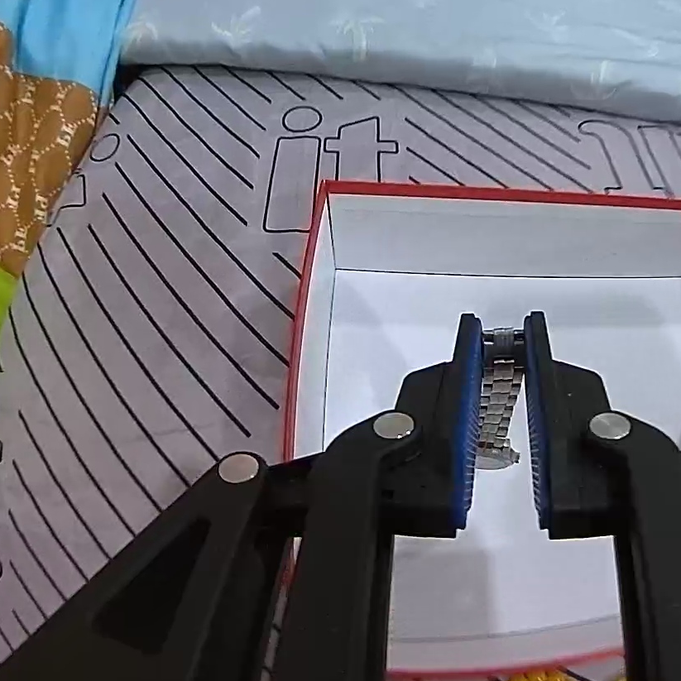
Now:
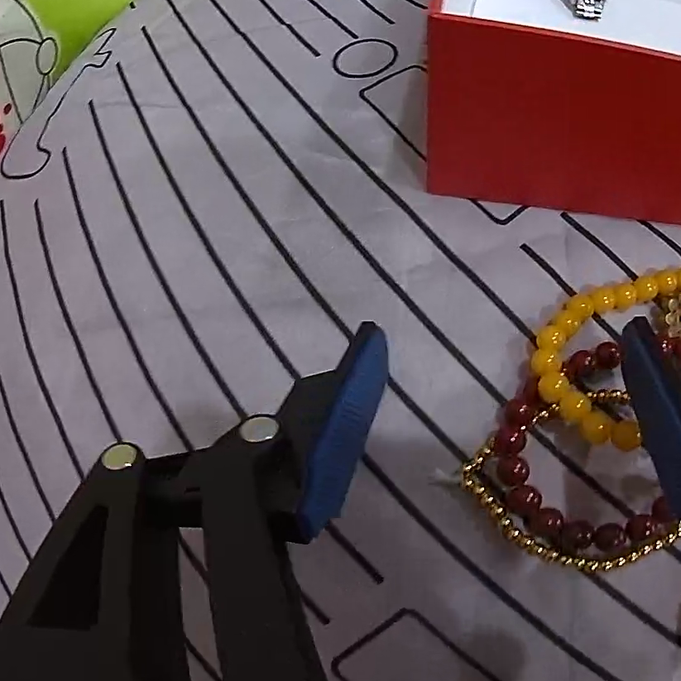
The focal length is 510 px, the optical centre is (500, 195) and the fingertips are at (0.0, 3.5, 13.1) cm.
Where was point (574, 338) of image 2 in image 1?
out of view
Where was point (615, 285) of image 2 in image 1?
out of view
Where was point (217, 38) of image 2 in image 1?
[89, 446]
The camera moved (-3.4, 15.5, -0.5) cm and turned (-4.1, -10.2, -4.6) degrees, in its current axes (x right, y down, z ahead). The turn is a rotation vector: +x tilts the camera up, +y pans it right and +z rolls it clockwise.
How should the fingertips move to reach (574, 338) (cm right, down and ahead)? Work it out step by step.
Same point in image 1: out of view, so can't triangulate
Estimated depth: about 13.6 cm
Right of the camera: about 2.0 cm
Down from the camera: about 4.0 cm
From the fingertips = (right, down, depth) - fingertips = (2.0, 4.0, 13.6) - (0.0, 3.5, 13.1) = (2.0, 0.5, 0.5) cm
Between the fingers? maybe
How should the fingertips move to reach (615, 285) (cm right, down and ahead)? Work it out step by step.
Same point in image 1: out of view, so can't triangulate
Estimated depth: about 14.7 cm
Right of the camera = (x - centre x) * depth / focal length = (615 - 500) * 14.7 / 510 = 3.3 cm
Down from the camera = (y - centre y) * depth / focal length = (285 - 195) * 14.7 / 510 = 2.6 cm
From the fingertips = (right, down, depth) - fingertips = (3.3, 2.6, 14.7) - (0.0, 3.5, 13.1) = (3.3, -0.9, 1.6) cm
Between the fingers? no
